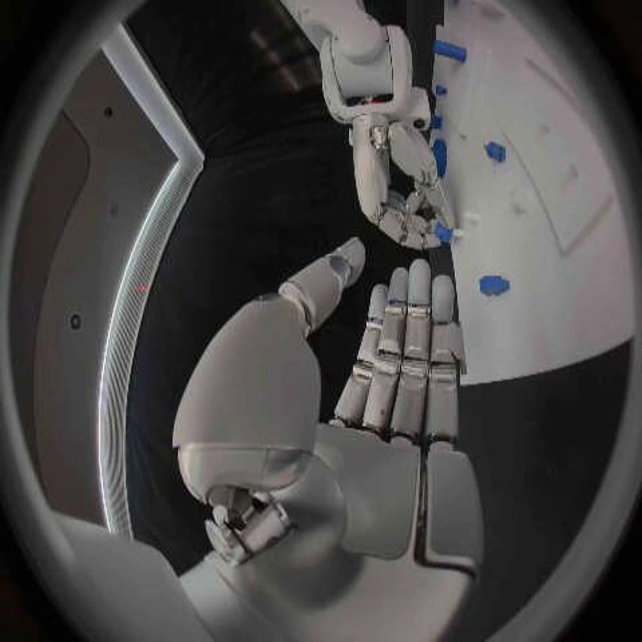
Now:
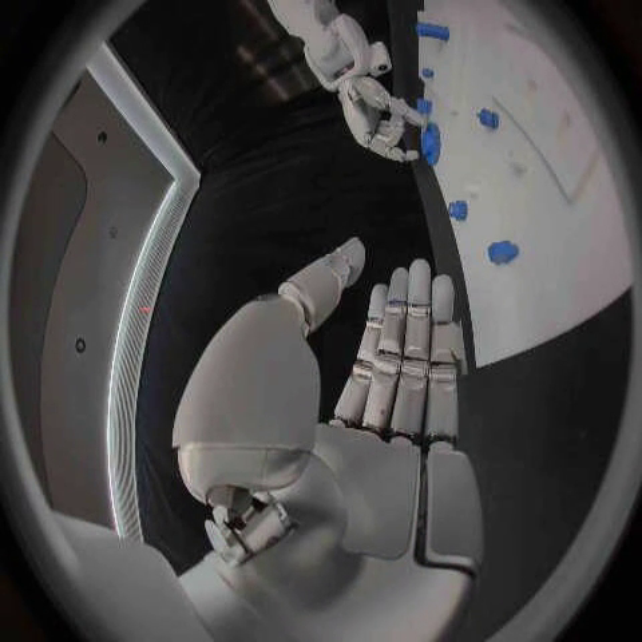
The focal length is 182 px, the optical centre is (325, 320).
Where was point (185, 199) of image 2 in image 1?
[187, 181]
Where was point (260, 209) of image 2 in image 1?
[262, 199]
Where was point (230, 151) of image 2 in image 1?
[236, 137]
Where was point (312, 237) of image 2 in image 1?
[312, 233]
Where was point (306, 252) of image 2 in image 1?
[306, 247]
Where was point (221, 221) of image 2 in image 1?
[222, 207]
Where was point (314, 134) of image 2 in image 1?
[322, 128]
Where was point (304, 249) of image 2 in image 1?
[303, 245]
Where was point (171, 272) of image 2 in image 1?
[170, 254]
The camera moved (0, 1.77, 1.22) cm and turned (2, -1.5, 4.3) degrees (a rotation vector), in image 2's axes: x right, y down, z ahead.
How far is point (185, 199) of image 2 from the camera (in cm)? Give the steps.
In image 1: (187, 181)
Lens distortion: too large to triangulate
Depth ≈ 127.1 cm
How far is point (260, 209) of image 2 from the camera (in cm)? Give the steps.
In image 1: (262, 199)
Lens distortion: too large to triangulate
Depth ≈ 94.7 cm
